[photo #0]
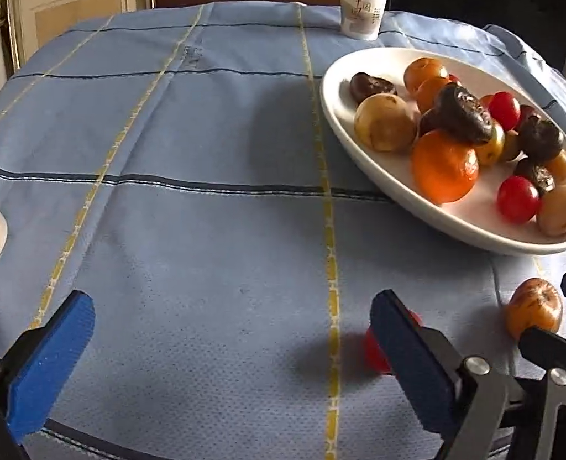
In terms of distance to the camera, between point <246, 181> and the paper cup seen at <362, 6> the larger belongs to the paper cup seen at <362, 6>.
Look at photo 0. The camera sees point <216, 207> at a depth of 8.1 in.
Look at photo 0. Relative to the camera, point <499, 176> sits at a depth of 9.2 in.
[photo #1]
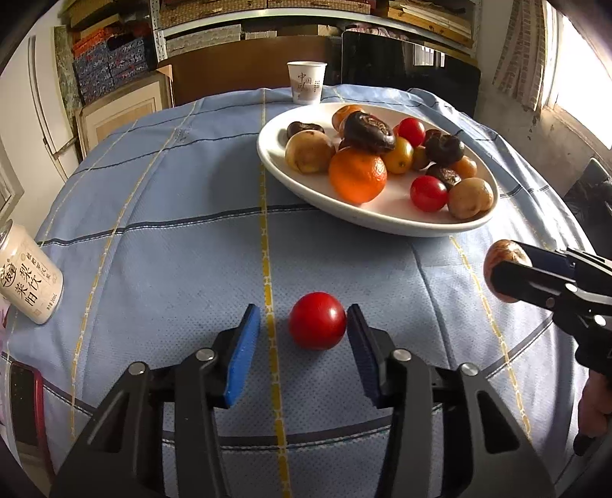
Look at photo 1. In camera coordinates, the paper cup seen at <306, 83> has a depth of 13.4 in.
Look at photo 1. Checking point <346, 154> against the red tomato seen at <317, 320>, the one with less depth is the red tomato seen at <317, 320>.
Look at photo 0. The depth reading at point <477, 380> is 2.7 in.
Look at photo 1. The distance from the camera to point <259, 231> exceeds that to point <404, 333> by 1.9 in.
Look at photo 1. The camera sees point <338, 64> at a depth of 36.7 in.
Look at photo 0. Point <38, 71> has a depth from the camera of 12.3 in.
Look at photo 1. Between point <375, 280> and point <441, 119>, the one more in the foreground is point <375, 280>.
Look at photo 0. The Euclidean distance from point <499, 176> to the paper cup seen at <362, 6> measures 11.2 in.
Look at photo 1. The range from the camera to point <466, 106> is 40.2 in.
